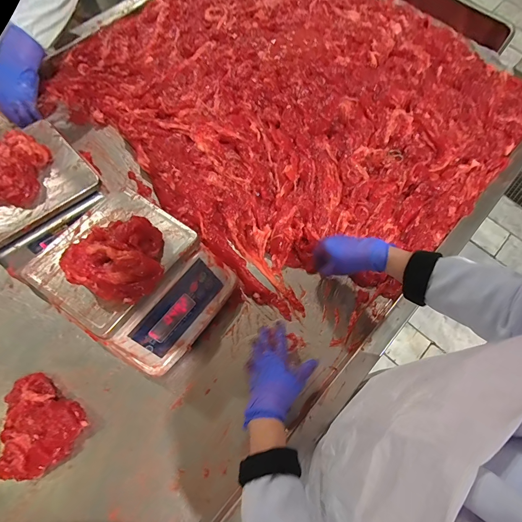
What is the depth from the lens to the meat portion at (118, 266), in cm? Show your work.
Edge pixels: (59, 258), (162, 258)
True span parallel to the image plane ≈ 14.4 cm
Apparent span = 162 - 59 = 103 px
Focal length ≈ 300 px
Distance = focal length * true span / apparent span = 300 * 14.4 / 103 = 41.9 cm
